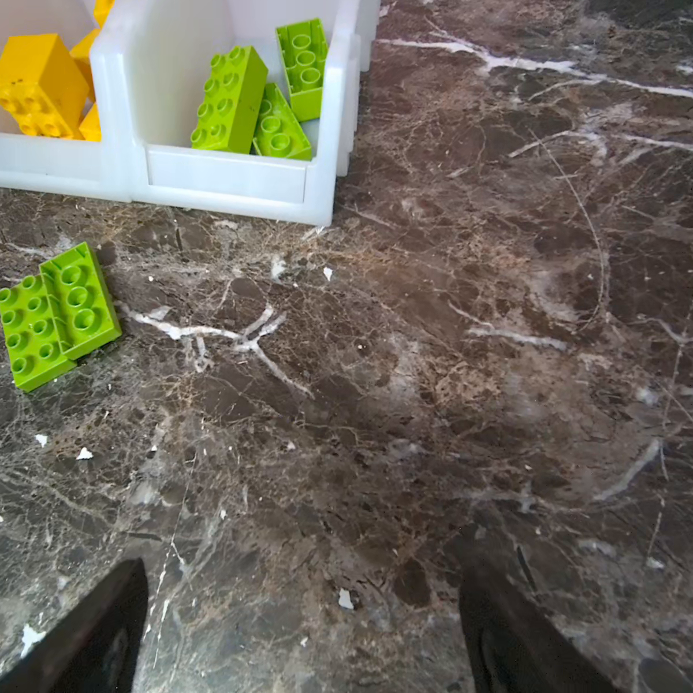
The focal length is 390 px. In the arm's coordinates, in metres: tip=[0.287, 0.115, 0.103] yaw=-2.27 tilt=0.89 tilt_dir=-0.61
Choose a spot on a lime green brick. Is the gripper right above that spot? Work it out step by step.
Lime green brick: at (86, 321)
Going straight down, the gripper lands at: (319, 562)
Offset right in the picture ≈ -0.132 m
Offset up in the picture ≈ 0.121 m
Picture right, in the arm's axes = (cos(yaw), sin(yaw)) = (cos(-2.27), sin(-2.27)) = (-0.644, -0.765)
Picture up, in the arm's axes = (-sin(yaw), cos(yaw)) = (0.765, -0.644)
Move = offset right × picture right + offset up × picture up = -0.132 × (-0.644, -0.765) + 0.121 × (0.765, -0.644) = (0.178, 0.023) m
Goal = tip + move = (0.287, 0.115) + (0.178, 0.023) = (0.465, 0.138) m
Distance to move = √(0.178² + 0.023²) = 0.179 m
Lined up (within 0.02 m)? 0.179 ≥ 0.02, so no
